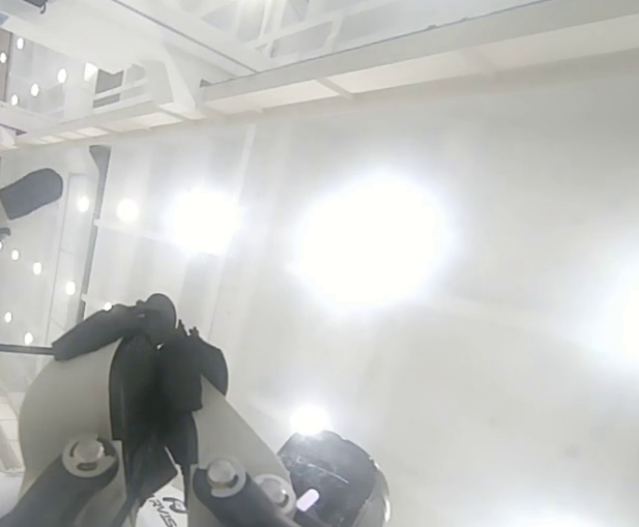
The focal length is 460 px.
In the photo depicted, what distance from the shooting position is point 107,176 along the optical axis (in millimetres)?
6275

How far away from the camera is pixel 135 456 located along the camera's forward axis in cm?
9.5

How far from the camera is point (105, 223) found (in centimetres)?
615.9

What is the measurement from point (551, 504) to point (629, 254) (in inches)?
64.25

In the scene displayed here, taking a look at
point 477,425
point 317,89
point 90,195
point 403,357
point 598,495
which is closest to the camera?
point 598,495

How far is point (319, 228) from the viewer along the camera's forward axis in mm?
4750

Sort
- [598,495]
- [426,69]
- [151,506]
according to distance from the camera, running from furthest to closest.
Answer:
[426,69]
[598,495]
[151,506]

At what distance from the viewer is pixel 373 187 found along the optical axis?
4569 millimetres

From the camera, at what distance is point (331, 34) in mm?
4947

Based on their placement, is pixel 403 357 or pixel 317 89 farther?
pixel 317 89

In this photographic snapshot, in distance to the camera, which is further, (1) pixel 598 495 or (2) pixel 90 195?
(2) pixel 90 195

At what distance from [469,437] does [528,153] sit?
202.3cm

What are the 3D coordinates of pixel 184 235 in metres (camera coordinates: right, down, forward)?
(-1.608, -0.336, 5.479)

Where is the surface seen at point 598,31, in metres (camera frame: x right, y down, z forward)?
(1.550, -1.326, 3.892)

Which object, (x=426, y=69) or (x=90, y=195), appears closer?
(x=426, y=69)

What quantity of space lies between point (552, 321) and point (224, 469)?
3.868m

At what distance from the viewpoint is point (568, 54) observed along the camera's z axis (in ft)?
13.446

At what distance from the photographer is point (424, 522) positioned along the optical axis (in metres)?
3.738

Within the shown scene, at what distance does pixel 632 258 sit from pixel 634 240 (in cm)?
10.6

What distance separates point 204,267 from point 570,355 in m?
3.354

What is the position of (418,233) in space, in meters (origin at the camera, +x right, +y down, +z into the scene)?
(0.697, -0.177, 4.252)

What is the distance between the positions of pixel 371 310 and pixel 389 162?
1.257 meters

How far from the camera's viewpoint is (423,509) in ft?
12.359
